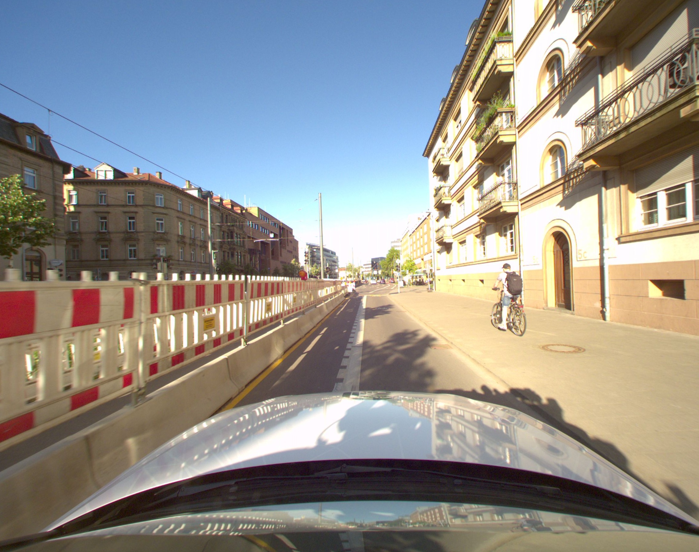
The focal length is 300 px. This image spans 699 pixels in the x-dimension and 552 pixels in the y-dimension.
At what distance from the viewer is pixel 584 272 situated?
9.08 m

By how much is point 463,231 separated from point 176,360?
68.4 ft

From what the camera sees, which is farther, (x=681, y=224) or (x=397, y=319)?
(x=397, y=319)

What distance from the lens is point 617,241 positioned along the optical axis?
7.85m

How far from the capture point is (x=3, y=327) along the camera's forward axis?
5.59ft

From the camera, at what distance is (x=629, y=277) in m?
7.46

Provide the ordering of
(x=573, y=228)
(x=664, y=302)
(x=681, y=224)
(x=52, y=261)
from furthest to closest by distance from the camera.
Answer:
(x=52, y=261), (x=573, y=228), (x=664, y=302), (x=681, y=224)

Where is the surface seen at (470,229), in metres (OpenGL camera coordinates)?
(8.21, 3.11, -19.63)

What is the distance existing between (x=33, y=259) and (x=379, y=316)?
32063 mm

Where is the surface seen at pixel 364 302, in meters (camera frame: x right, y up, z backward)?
(1.09, -1.76, -19.94)

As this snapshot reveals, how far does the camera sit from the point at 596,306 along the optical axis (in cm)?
860

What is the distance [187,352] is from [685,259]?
9514mm

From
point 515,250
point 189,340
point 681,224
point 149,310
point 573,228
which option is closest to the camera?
point 149,310

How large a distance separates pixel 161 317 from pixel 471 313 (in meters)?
10.6

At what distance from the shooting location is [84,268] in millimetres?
41579

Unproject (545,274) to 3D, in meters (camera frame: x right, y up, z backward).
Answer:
(7.71, 0.06, -11.24)

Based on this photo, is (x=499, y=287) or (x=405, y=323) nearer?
(x=499, y=287)

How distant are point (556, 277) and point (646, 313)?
4.12 meters

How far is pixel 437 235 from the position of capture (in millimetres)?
26271

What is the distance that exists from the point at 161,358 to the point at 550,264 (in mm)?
12693

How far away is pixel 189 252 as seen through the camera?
48694 mm

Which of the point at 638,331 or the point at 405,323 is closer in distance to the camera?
the point at 638,331

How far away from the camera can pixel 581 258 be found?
9.22 m
